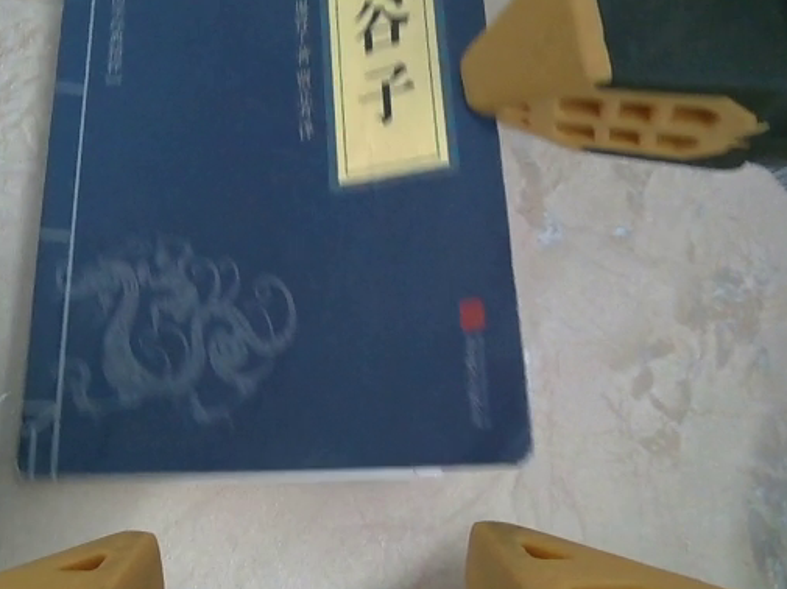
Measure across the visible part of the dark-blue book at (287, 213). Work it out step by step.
Real span ≈ 12.8 cm
Endpoints: (41, 220), (505, 208)
Span in the image = √((505 - 41)² + (220 - 208)²) = 464 px
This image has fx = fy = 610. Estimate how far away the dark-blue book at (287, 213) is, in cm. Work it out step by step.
Depth = focal length × real span / span in the image = 610 × 12.8 / 464 = 16.8 cm
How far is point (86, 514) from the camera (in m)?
0.163
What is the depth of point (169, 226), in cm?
17.2
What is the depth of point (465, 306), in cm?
14.5
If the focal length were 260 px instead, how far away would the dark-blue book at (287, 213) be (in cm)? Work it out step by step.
Depth = focal length × real span / span in the image = 260 × 12.8 / 464 = 7.2 cm
